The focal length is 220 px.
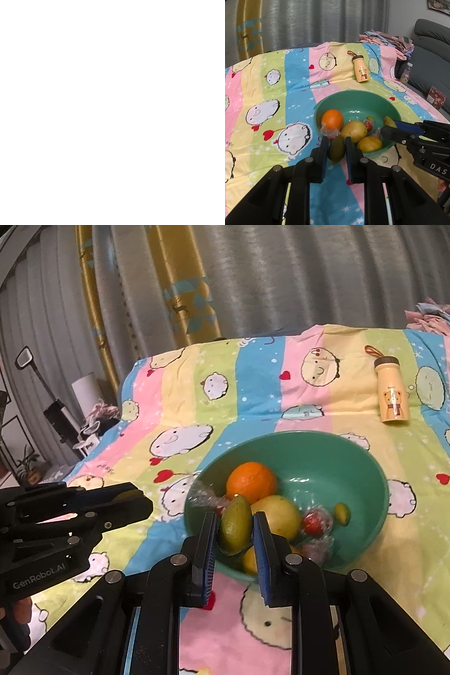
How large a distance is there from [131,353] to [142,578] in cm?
121.7

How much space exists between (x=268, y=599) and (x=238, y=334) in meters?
0.989

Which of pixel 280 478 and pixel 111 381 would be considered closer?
pixel 280 478

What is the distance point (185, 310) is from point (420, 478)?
3.417 ft

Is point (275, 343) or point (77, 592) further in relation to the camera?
point (275, 343)

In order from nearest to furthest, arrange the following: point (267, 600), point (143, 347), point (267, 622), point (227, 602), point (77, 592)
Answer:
point (267, 600)
point (267, 622)
point (227, 602)
point (77, 592)
point (143, 347)

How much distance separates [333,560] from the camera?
0.592ft

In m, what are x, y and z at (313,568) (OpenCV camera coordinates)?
(0.033, 0.044, 0.068)

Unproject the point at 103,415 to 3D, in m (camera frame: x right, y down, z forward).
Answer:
(-0.517, -0.154, 0.810)

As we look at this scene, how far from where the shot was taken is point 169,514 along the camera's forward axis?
1.039ft

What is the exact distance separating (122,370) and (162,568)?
1.199 meters

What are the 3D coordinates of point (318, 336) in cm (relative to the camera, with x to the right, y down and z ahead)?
(20.9, -26.5, 41.5)

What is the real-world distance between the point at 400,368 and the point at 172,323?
3.295 feet

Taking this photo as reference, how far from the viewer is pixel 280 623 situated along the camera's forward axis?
144 millimetres

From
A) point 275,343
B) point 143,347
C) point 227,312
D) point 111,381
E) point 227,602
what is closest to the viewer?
point 227,602

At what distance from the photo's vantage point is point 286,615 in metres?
0.149

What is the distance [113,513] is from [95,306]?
1349mm

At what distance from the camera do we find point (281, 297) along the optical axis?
0.735 m

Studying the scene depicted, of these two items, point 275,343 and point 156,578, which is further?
point 275,343

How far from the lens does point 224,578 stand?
20.4 cm

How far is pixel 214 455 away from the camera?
43.1 cm

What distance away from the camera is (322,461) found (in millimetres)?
262

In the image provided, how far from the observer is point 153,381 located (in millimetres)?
650
